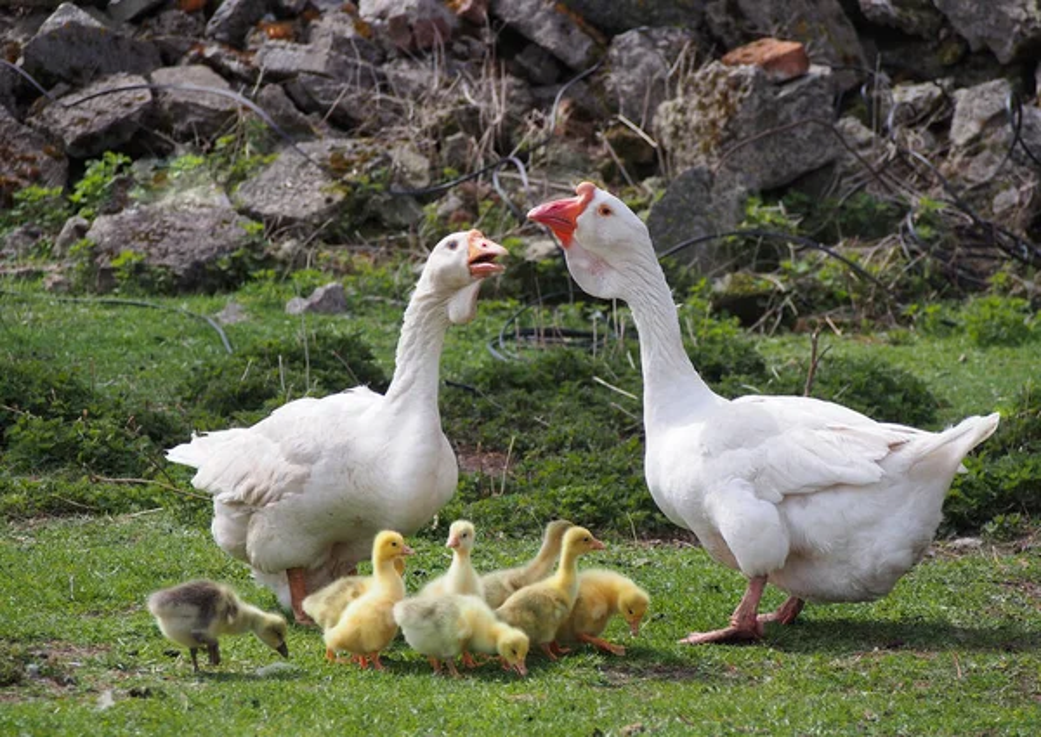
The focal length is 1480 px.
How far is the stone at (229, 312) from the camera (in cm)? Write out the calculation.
Endpoints: (213, 315), (249, 315)
True size: about 36.8 cm
Size in pixels = 249 - 213 = 36 px
Depth = focal length * true size / size in pixels = 1480 * 36.8 / 36 = 1512.9 cm
